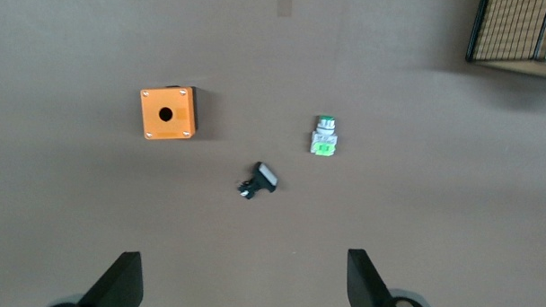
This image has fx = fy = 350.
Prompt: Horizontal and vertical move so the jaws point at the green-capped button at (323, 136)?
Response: 10.0 centimeters to the right; 0.9 centimeters up

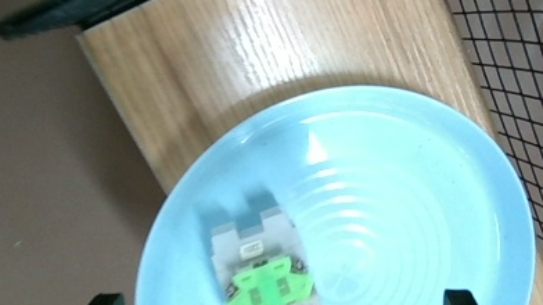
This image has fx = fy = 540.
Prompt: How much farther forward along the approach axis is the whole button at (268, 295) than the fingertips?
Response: Roughly 5.7 centimeters

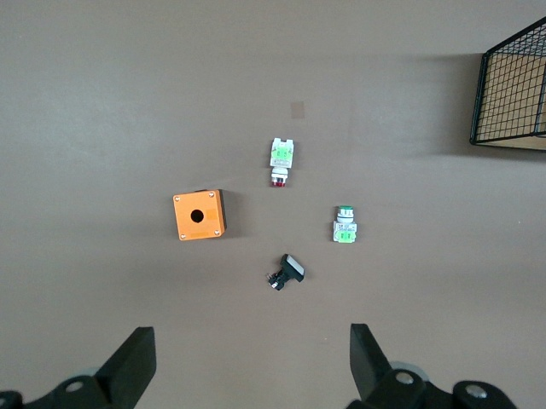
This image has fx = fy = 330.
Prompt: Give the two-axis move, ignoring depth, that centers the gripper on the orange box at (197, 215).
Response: 12.0 centimeters to the left; 1.5 centimeters up

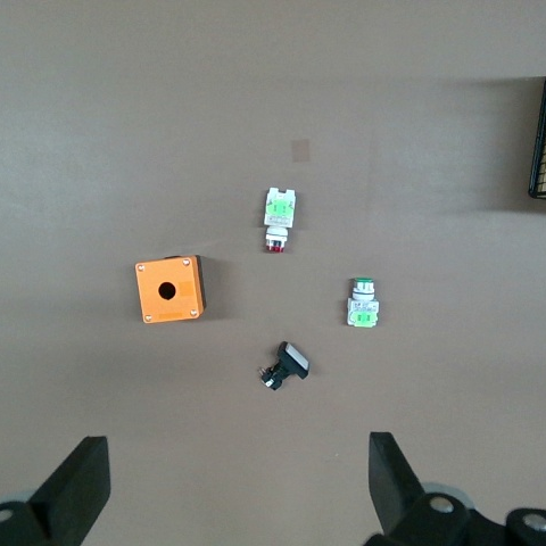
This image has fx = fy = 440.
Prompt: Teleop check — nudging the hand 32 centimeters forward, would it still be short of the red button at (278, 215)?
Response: Yes

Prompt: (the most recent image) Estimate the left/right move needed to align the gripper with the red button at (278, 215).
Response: 2.0 centimeters to the right

